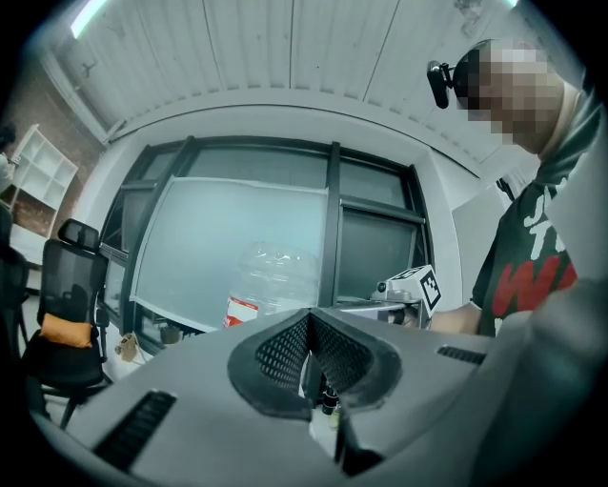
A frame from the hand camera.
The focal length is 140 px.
The segment joining the point at 373,251 and the bottle near 270,284 has a length of 104 centimetres.
The bottle near 270,284 sits 31 centimetres from the camera.
As for the point at 277,148 and the point at 373,251, the farther away is the point at 277,148.
The depth at the point at 347,285 is 104 centimetres.
The straight-line distance between the point at 184,301 and the point at 347,285 is 126 centimetres.
The z-distance from the camera to the point at 216,129 is 117 centimetres.
Of the point at 182,172 and the point at 184,301, nearest the camera position is the point at 184,301.
The distance between the camera and the point at 197,147 comes out to 132 centimetres.
